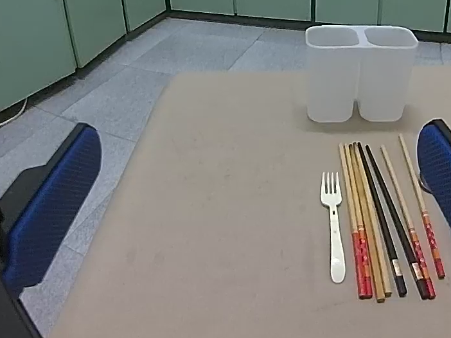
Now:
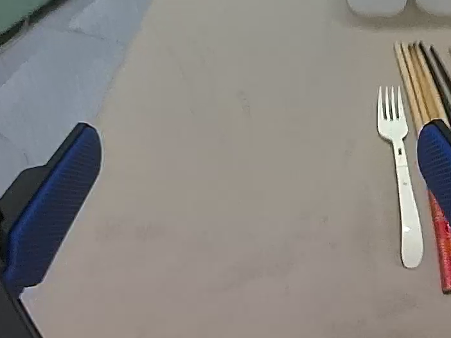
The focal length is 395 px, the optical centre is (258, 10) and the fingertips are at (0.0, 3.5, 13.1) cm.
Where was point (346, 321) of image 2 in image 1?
[292, 312]
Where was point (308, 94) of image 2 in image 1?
[272, 175]
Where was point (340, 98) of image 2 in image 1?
[295, 179]
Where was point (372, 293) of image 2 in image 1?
[311, 297]
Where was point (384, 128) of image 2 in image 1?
[325, 199]
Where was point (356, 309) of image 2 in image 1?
[300, 307]
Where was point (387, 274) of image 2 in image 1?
[321, 286]
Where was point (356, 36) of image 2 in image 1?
[312, 137]
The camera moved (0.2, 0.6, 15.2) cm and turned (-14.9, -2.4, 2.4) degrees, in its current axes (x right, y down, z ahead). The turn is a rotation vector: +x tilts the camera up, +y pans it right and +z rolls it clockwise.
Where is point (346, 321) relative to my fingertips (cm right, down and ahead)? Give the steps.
Match in image 1: (292, 312)
Lens distortion: too large to triangulate
Depth ≈ 16.5 cm
Right of the camera ≈ 4.9 cm
Down from the camera ≈ 17.3 cm
From the fingertips = (right, down, depth) − fingertips = (4.9, 17.3, 16.5) − (0.0, 3.5, 13.1) = (4.9, 13.8, 3.4) cm
Between the fingers? no
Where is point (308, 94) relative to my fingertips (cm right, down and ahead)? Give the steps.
Match in image 1: (272, 175)
Lens distortion: too large to triangulate
Depth ≈ 32.3 cm
Right of the camera = (x − centre x) × depth ÷ focal length = (308 − 258) × 32.3 ÷ 395 = 4.1 cm
Down from the camera = (y − centre y) × depth ÷ focal length = (94 − 10) × 32.3 ÷ 395 = 6.9 cm
From the fingertips = (right, down, depth) − fingertips = (4.1, 6.9, 32.3) − (0.0, 3.5, 13.1) = (4.1, 3.4, 19.2) cm
Between the fingers? no
